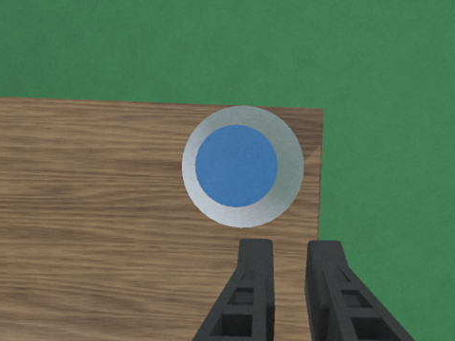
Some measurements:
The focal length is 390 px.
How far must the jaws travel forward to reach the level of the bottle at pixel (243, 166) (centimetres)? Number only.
4.1
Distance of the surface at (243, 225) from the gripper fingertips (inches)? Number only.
3.7
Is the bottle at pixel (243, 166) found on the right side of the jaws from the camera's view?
No.
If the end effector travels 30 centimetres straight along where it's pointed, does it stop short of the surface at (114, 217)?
No.
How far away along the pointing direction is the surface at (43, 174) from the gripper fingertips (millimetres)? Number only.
222
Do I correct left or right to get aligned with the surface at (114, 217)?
left
